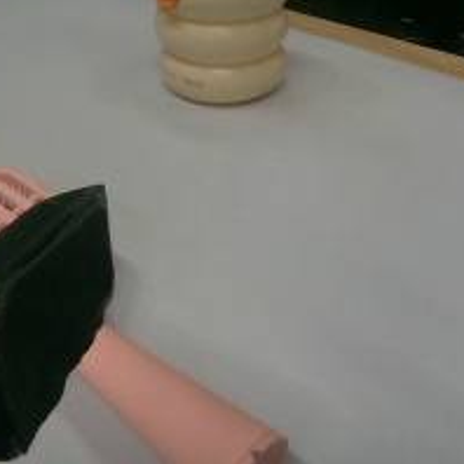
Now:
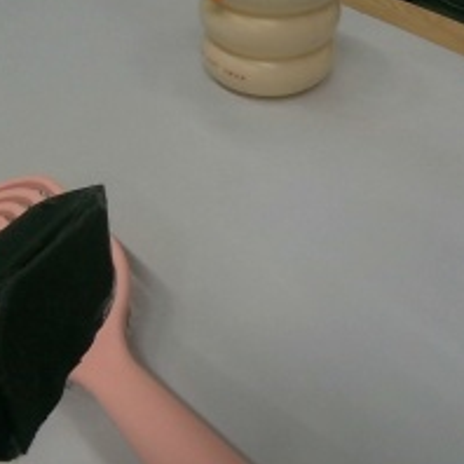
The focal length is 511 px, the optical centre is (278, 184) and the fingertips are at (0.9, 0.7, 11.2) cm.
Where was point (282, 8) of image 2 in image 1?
[233, 14]
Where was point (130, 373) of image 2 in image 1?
[112, 346]
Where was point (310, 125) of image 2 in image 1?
[270, 126]
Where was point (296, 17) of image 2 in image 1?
[247, 23]
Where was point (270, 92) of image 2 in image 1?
[228, 99]
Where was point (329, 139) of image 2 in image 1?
[287, 135]
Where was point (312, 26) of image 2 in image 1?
[263, 32]
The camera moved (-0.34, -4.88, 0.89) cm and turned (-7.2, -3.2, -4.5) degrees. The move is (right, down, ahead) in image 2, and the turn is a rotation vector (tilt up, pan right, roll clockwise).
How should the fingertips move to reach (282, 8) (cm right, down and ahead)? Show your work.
In image 1: (233, 14)
Lens distortion: small
Corrected for the turn = (233, 14) rotated by (7.2, 3.2, 4.5) degrees = (277, -62)
Shift in y = -62 - 8 = -70 px
Pixels from centre = -62 - 184 = -246 px
Depth = (focal length * move down - pixels from centre * move ahead) / shift = (511 * (-4.88) - (-246) * 0.89) / (-70) = (-2493.68 - (-218.94)) / (-70) = -2274.74 / (-70) = 32.5 cm
Right of the camera = (x - centre x) * depth / focal length = (282 - 278) * 32.5 / 511 = 0.3 cm
Down from the camera = (y - centre y) * depth / focal length = (8 - 184) * 32.5 / 511 = -11.2 cm
Offset = (right, down, depth) - fingertips = (0.3, -11.2, 32.5) - (0.9, 0.7, 11.2) = (-0.6, -11.9, 21.3) cm
If I closed now, would that point be between the fingertips? no
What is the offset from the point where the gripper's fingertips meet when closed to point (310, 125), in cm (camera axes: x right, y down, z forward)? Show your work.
In image 1: (270, 126)
Lens distortion: small
Corrected for the turn = (270, 126) rotated by (7.2, 3.2, 4.5) degrees = (306, 60)
Shift in y = 60 - 125 = -65 px
Pixels from centre = 60 - 184 = -124 px
Depth = (focal length * move down - pixels from centre * move ahead) / shift = (511 * (-4.88) - (-124) * 0.89) / (-65) = (-2493.68 - (-110.36)) / (-65) = -2383.32 / (-65) = 36.7 cm
Right of the camera = (x - centre x) * depth / focal length = (310 - 278) * 36.7 / 511 = 2.3 cm
Down from the camera = (y - centre y) * depth / focal length = (125 - 184) * 36.7 / 511 = -4.2 cm
Offset = (right, down, depth) - fingertips = (2.3, -4.2, 36.7) - (0.9, 0.7, 11.2) = (1.4, -4.9, 25.5) cm
If I closed now, would that point be between the fingertips? no
